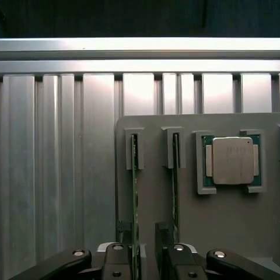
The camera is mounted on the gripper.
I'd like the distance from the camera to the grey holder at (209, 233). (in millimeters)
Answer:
The depth is 221 mm.
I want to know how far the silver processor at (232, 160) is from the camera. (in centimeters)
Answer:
The camera is 21.0 cm from the silver processor at (232, 160).
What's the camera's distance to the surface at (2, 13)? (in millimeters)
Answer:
1025 mm.
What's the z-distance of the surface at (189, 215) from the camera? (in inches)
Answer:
Somewhere near 8.6 in.
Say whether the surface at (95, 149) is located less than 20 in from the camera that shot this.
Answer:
yes
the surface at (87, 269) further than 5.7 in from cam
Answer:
no
